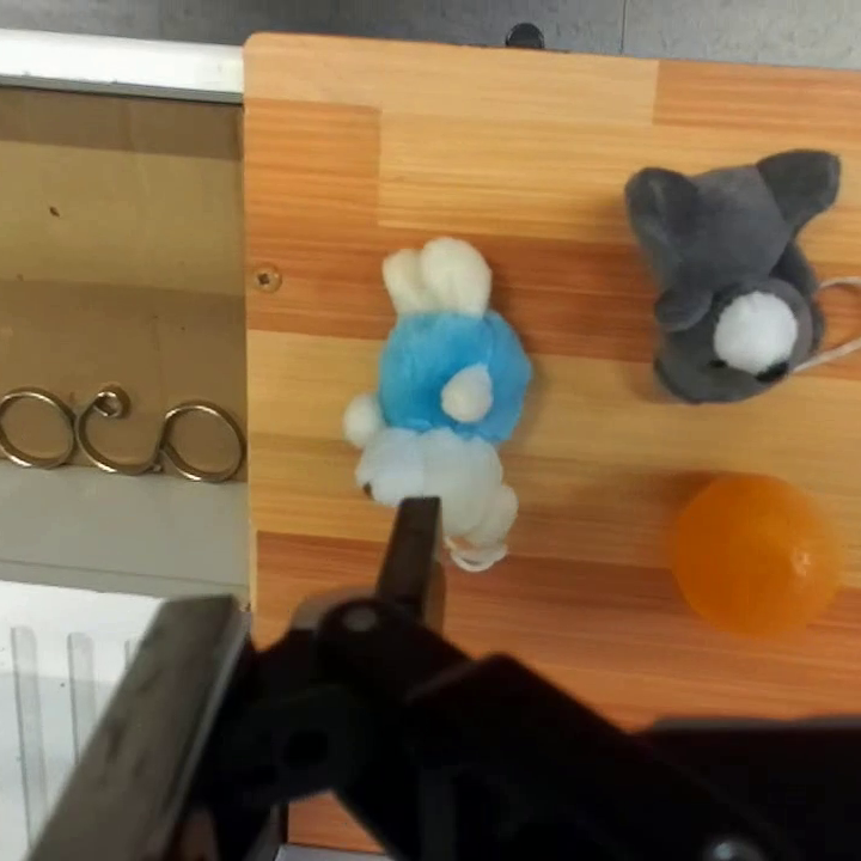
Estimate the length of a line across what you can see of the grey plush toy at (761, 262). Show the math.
Real size ≈ 5.2 cm
Edge pixels: (745, 165), (782, 381)
Size in the image = √((782 - 745)² + (381 - 165)²) = 219 px
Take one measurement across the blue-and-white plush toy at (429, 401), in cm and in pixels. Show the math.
Real size ≈ 4.2 cm
Edge pixels: (363, 394), (522, 411)
Size in the image = √((522 - 363)² + (411 - 394)²) = 160 px
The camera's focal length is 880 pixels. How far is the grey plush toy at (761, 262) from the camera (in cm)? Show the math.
Distance = focal length × real size / size in the image = 880 × 5.2 / 219 = 20.9 cm
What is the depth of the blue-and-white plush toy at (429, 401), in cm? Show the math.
Distance = focal length × real size / size in the image = 880 × 4.2 / 160 = 23.1 cm
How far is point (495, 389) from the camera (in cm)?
22.0
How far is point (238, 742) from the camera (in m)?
0.103
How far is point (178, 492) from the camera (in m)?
0.360
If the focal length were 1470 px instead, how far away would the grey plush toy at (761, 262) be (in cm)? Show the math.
Distance = focal length × real size / size in the image = 1470 × 5.2 / 219 = 34.9 cm
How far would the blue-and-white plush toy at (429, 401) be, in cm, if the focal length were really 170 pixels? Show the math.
Distance = focal length × real size / size in the image = 170 × 4.2 / 160 = 4.5 cm
